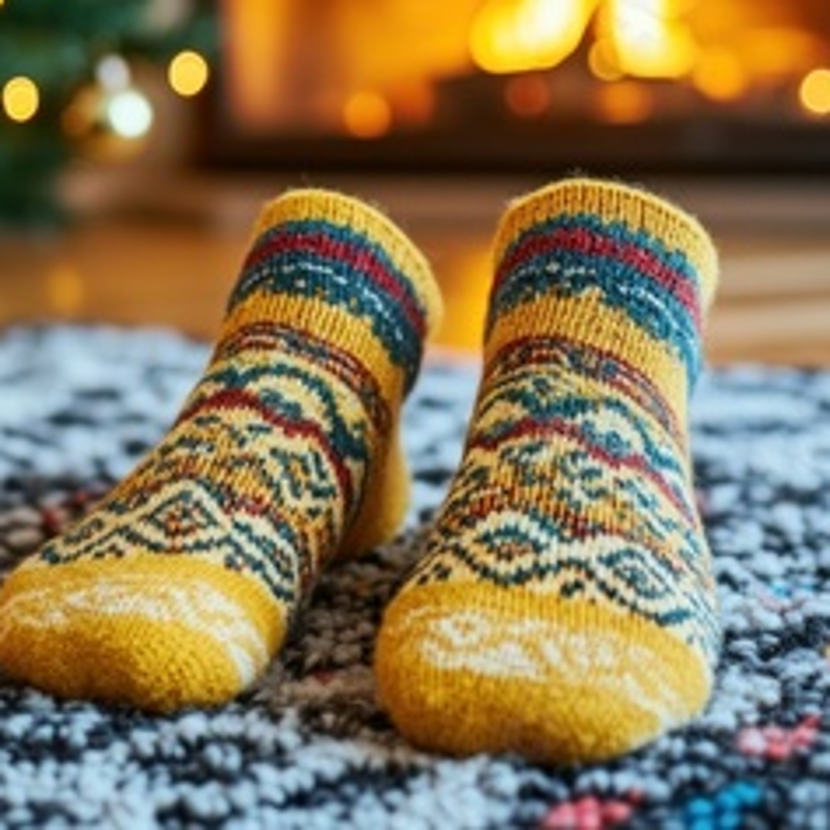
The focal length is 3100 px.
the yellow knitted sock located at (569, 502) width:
77 millimeters
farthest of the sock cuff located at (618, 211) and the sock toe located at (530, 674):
the sock cuff
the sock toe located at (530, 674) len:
97 millimeters
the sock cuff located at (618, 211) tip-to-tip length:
71 millimeters
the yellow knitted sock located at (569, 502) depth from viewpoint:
959 millimeters
